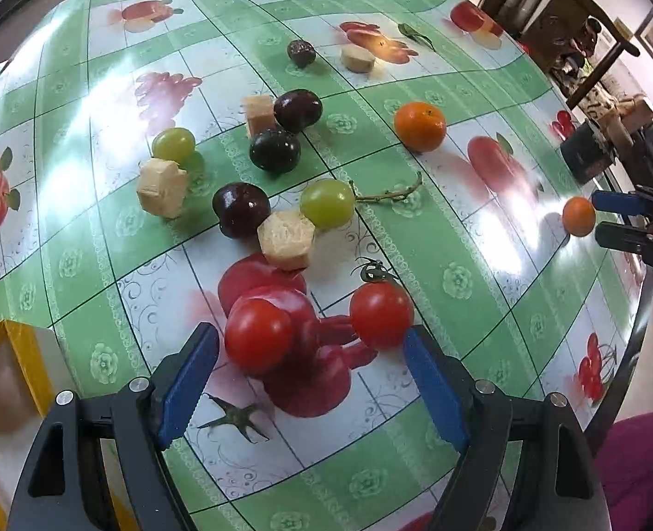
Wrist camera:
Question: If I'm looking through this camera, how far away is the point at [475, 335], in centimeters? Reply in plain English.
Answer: The point at [475, 335] lies at roughly 15.2 centimeters from the camera.

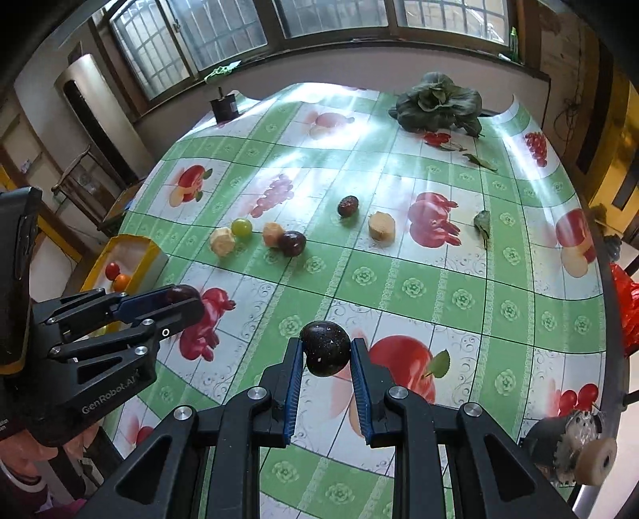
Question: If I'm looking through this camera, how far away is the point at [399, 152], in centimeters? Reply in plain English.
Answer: The point at [399, 152] lies at roughly 32.9 centimeters from the camera.

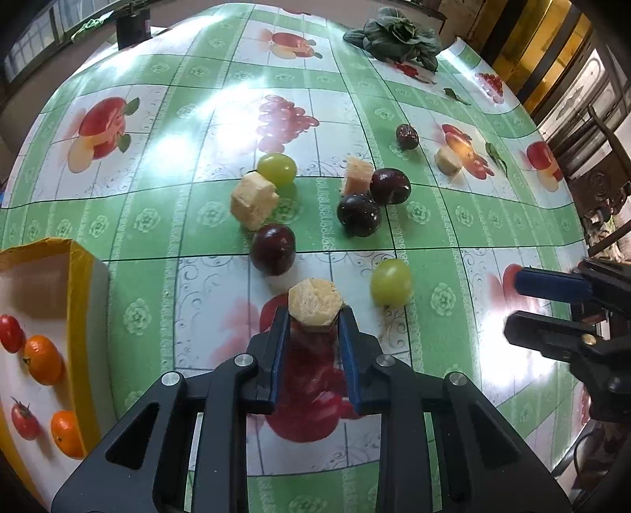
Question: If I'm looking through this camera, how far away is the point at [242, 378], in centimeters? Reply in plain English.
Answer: The point at [242, 378] lies at roughly 7.2 centimeters from the camera.

